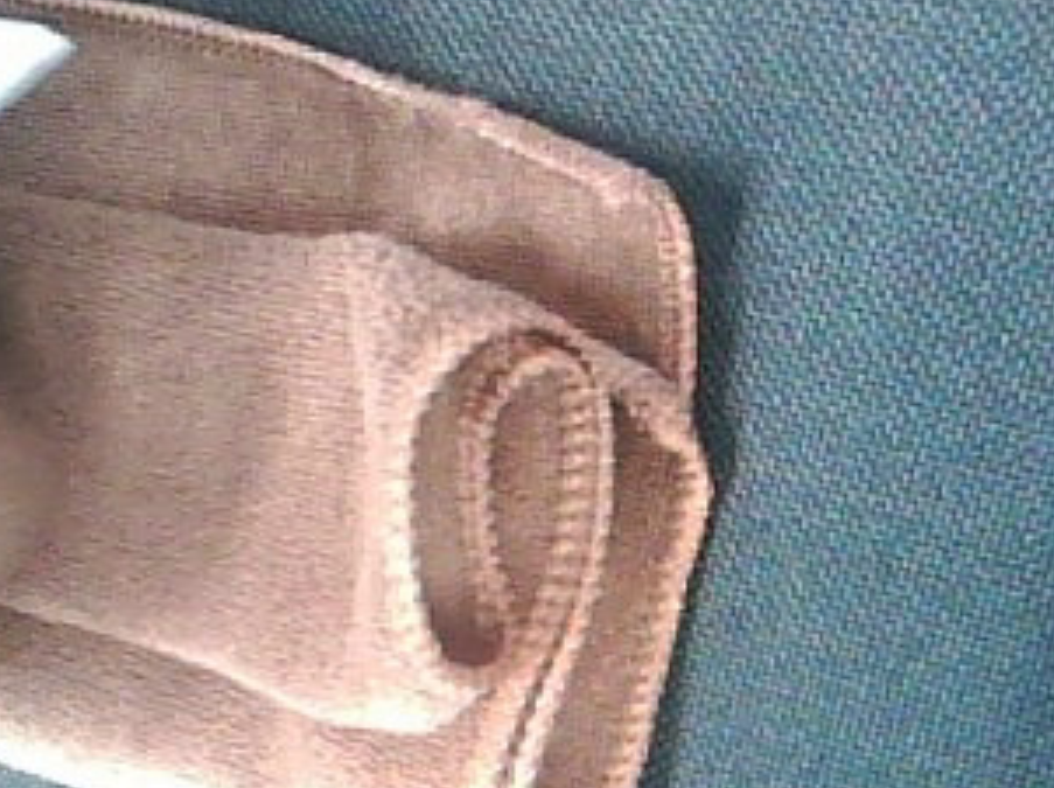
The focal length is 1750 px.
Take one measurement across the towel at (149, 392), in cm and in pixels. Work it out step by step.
True span ≈ 10.7 cm
Opposite edges: (29, 767), (264, 37)
Apparent span = √((264 − 29)² + (767 − 37)²) = 767 px
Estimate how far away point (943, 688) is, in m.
0.23
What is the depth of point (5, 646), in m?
0.24
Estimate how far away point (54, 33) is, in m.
0.25
